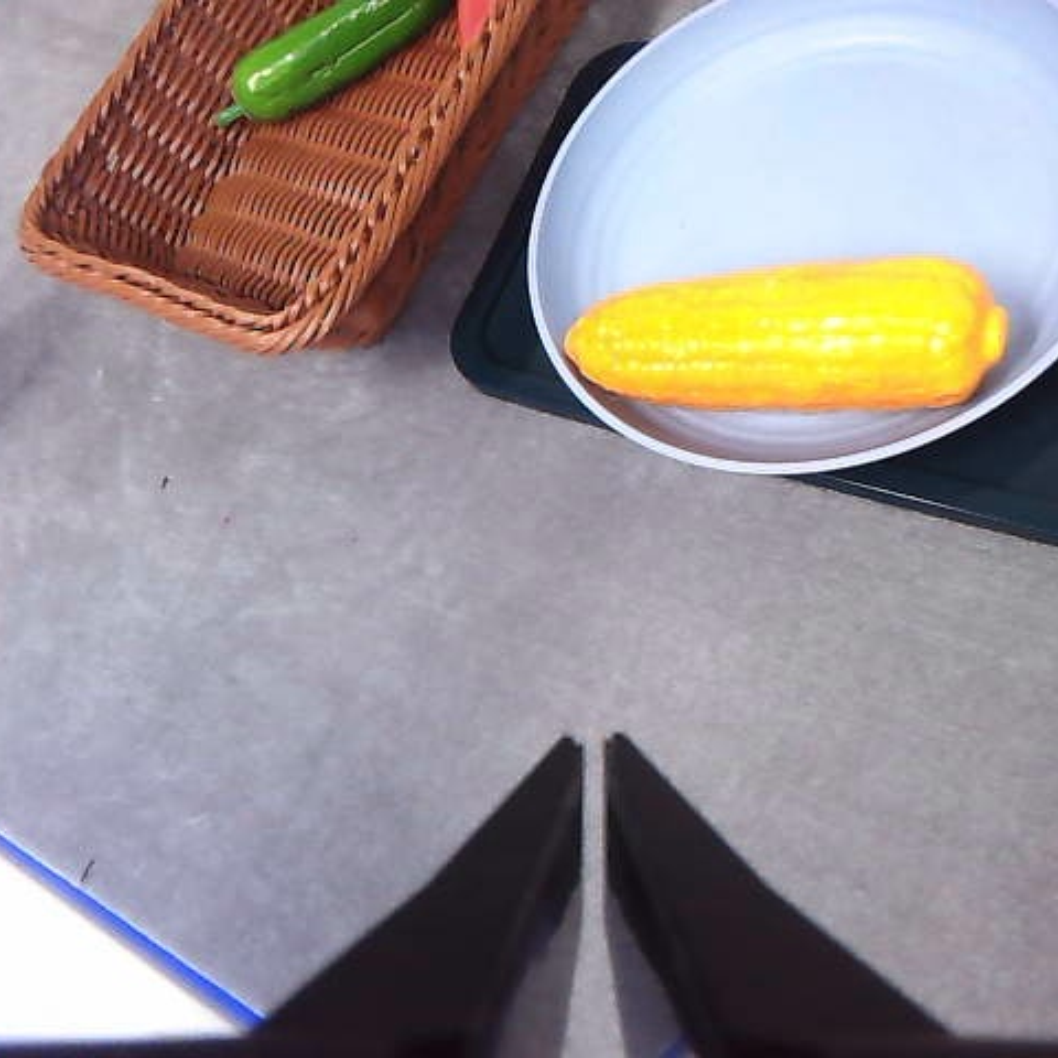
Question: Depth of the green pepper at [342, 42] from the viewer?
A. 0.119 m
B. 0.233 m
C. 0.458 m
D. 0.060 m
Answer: C

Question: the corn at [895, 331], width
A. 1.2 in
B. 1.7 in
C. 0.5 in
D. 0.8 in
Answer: B

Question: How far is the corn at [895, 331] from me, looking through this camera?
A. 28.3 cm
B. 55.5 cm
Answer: A

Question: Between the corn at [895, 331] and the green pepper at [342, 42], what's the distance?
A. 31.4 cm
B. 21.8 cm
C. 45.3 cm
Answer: A

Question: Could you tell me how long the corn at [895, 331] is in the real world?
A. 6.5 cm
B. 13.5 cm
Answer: B

